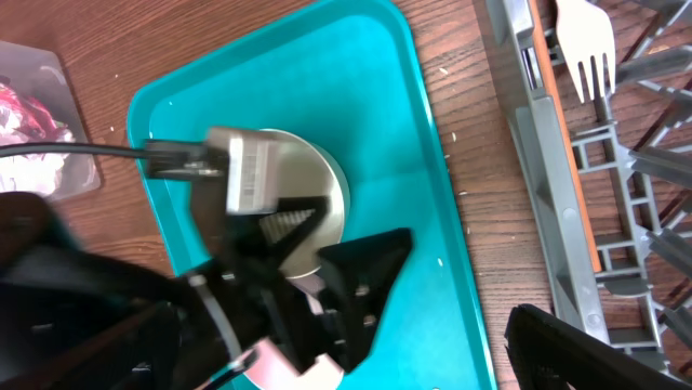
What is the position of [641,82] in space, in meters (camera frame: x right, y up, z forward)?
(0.180, 0.066, 0.209)

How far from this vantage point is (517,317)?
91 millimetres

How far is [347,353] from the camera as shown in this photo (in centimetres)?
17.7

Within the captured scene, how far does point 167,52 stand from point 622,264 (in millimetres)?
422

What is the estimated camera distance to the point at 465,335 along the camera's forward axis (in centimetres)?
29.1

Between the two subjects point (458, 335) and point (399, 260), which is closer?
point (399, 260)

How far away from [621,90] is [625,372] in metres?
0.229

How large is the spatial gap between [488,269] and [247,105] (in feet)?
0.822

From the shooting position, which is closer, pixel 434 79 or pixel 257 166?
pixel 257 166

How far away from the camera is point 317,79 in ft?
0.959

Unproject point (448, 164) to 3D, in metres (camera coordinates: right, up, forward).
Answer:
(0.081, 0.023, 0.270)

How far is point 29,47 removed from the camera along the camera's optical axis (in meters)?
0.417

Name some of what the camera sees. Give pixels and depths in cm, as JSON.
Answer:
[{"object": "fork", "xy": [585, 49], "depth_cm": 19.2}, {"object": "teal tray", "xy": [400, 129], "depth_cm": 27.6}]

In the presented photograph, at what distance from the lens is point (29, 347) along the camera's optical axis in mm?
114

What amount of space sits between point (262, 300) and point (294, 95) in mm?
184

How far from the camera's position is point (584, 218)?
0.538 ft

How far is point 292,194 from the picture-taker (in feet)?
0.874

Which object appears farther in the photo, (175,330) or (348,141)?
(348,141)
